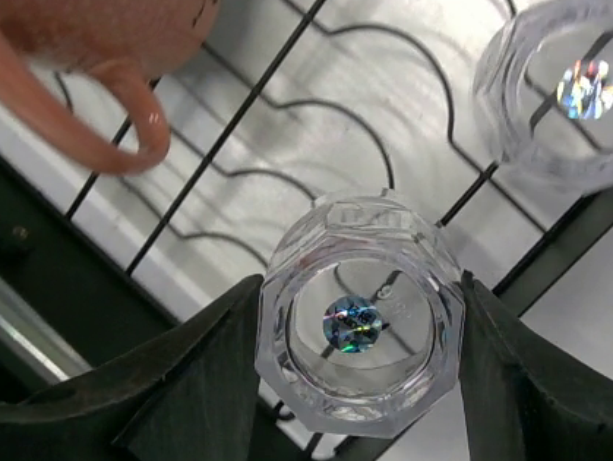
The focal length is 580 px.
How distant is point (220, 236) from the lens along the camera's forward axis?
27.5cm

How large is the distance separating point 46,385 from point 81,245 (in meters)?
0.10

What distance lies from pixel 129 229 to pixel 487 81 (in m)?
0.20

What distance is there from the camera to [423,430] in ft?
0.86

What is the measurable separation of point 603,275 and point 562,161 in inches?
4.37

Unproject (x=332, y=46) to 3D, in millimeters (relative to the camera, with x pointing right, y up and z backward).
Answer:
(11, 78, -242)

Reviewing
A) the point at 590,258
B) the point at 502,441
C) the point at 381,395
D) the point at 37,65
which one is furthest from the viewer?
the point at 590,258

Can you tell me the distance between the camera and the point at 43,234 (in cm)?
25.4

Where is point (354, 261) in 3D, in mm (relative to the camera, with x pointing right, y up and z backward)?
(12, -8, -143)

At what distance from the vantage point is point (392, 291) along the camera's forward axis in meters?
0.14

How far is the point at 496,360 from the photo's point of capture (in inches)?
3.67

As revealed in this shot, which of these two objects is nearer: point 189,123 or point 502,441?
point 502,441

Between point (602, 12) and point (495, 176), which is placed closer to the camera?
point (602, 12)

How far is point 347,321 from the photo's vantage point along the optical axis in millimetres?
147

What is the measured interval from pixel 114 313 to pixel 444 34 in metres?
0.17

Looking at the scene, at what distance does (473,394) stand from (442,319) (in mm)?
23

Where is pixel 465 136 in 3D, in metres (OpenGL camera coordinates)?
(0.066, 0.039, -0.230)

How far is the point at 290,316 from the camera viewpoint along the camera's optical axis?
14.6cm

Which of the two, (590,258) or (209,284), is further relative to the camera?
(209,284)

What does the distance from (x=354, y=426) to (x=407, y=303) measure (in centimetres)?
3.3

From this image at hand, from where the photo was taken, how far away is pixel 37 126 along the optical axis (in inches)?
6.80

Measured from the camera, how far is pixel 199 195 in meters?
0.28

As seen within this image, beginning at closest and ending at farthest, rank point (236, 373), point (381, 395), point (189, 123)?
point (236, 373) → point (381, 395) → point (189, 123)
